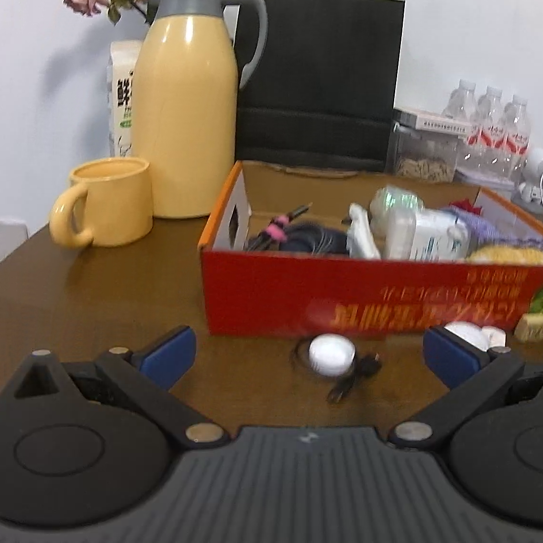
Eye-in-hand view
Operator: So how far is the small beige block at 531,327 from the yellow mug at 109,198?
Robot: 41.5 centimetres
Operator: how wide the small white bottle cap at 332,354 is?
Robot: 3.0 centimetres
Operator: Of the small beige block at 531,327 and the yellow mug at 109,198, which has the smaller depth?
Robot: The small beige block
